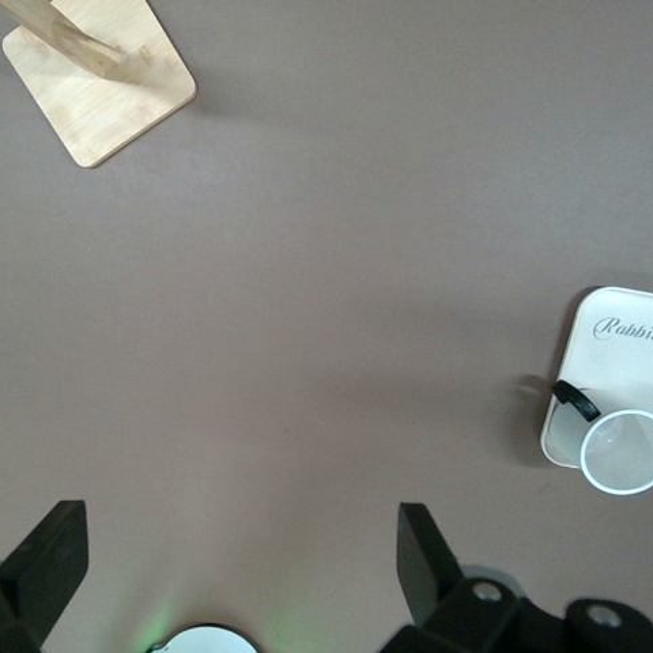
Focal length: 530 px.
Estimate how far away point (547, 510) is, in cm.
65.7
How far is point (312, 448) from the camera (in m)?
0.655
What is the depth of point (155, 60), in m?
0.566
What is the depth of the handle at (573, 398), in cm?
54.0
